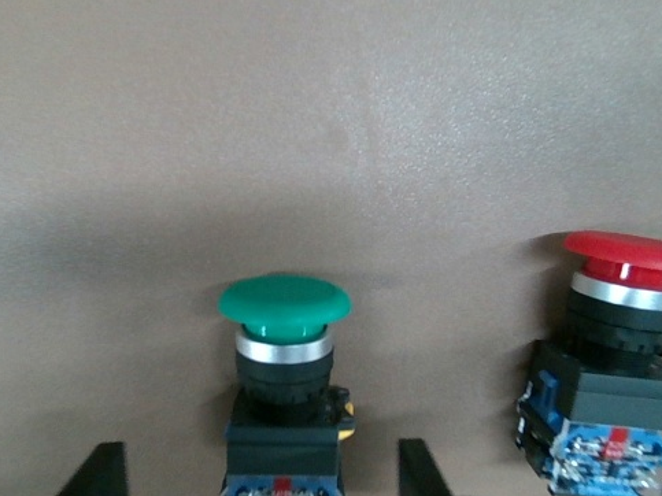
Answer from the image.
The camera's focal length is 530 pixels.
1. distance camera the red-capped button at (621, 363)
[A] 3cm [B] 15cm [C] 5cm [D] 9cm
B
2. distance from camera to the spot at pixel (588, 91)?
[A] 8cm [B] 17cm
B
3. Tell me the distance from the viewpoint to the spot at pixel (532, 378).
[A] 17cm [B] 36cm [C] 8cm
A
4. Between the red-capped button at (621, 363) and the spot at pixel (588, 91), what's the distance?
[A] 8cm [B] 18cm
A
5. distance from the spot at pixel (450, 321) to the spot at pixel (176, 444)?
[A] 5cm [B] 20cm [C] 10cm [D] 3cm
C
